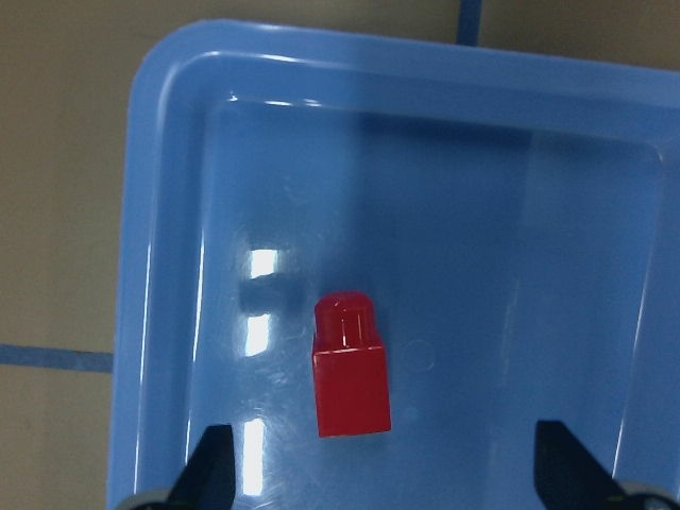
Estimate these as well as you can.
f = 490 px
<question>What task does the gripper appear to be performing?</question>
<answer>The gripper appears to be positioned above a container in order to pick up or release an object.</answer>
<question>Which is nearer in depth, the blue tray located at [170, 213] or pixel [463, 485]?</question>
<answer>blue tray located at [170, 213]</answer>
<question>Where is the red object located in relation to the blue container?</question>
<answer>Inside the blue container</answer>
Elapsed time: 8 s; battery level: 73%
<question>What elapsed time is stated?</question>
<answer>8 s</answer>
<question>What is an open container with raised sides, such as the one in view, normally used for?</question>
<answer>It is normally used for holding, sorting or carrying items.</answer>
<question>Who's farther from the camera here, pixel [429, 43] or pixel [486, 225]?</question>
<answer>pixel [486, 225]</answer>
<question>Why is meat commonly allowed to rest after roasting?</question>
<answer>Resting allows the juices to redistribute so that less liquid is lost when the meat is carved.</answer>
